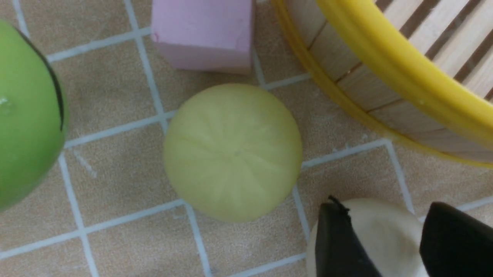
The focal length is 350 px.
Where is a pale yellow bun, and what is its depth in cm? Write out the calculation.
Position in the image: (233, 152)
Opposite edges: (173, 118), (294, 185)
Apparent size = √((294 − 173)² + (185 − 118)²) = 138 px
Physical size ≈ 5.4 cm
Depth = focal length × physical size / apparent size = 350 × 5.4 / 138 = 13.7 cm
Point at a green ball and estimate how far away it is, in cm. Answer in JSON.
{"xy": [27, 115], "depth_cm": 11.0}
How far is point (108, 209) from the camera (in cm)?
15.8
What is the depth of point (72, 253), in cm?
15.6
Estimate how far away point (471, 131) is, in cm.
10.5
